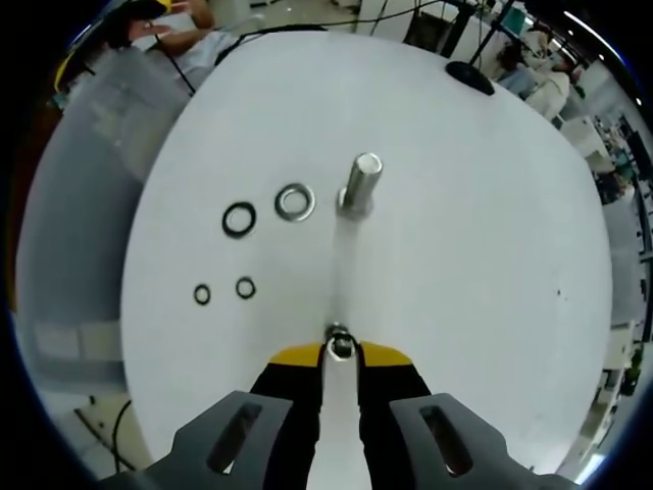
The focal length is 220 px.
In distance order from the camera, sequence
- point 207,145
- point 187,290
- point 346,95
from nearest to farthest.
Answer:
1. point 187,290
2. point 207,145
3. point 346,95

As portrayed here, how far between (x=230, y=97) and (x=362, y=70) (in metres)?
0.189

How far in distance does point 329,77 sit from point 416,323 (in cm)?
31.0

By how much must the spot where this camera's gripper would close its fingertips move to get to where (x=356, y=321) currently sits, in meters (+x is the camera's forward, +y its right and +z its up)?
(0.041, 0.015, 0.005)

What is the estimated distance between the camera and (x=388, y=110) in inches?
8.42

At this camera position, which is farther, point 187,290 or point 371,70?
point 371,70

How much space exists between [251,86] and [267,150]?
13.2 centimetres

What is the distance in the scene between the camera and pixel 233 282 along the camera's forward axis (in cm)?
16.6

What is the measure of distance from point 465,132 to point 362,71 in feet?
0.548

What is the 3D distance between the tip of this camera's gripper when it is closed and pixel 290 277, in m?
0.071

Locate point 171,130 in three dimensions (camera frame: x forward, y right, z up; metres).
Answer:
(0.198, -0.217, 0.162)

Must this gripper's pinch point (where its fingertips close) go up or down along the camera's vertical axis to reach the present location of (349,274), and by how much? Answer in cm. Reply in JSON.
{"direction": "up", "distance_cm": 4.3}

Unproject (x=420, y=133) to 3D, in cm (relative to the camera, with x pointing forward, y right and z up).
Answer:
(21.0, 10.2, 13.5)

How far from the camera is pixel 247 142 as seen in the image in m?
0.194

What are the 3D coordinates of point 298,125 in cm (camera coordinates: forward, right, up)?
(20.1, -3.7, 13.3)

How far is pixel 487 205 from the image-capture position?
197 mm

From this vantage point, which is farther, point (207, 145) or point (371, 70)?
point (371, 70)

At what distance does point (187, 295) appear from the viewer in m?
0.161

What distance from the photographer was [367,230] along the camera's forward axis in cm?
18.1

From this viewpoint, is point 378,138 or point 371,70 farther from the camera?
point 371,70

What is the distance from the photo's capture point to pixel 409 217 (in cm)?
18.6

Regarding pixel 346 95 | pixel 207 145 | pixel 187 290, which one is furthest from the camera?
pixel 346 95

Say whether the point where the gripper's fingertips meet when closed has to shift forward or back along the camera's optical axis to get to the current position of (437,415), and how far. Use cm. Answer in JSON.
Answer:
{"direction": "back", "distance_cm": 7.6}

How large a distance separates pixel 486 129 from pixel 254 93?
0.332m

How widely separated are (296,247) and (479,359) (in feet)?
0.697

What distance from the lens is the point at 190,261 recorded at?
0.167m

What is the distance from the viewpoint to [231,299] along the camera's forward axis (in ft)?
0.536
